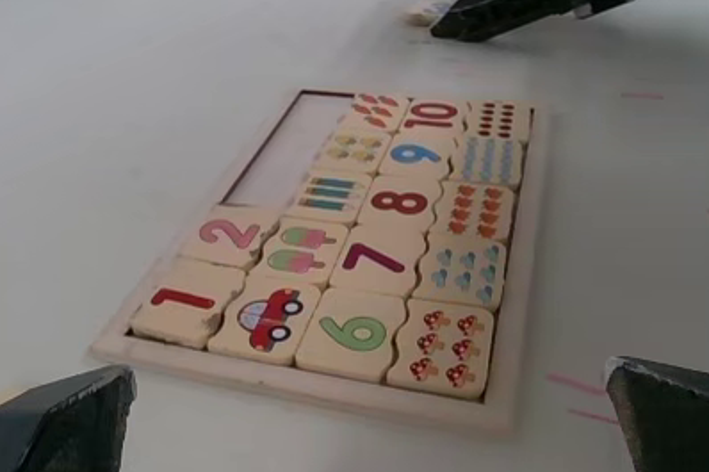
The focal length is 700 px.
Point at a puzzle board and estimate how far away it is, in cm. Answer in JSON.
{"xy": [351, 269], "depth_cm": 24.2}
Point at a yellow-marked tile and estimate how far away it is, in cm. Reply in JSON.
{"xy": [182, 312], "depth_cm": 23.0}
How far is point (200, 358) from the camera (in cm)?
21.8
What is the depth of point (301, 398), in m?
0.205
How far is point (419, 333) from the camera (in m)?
0.218
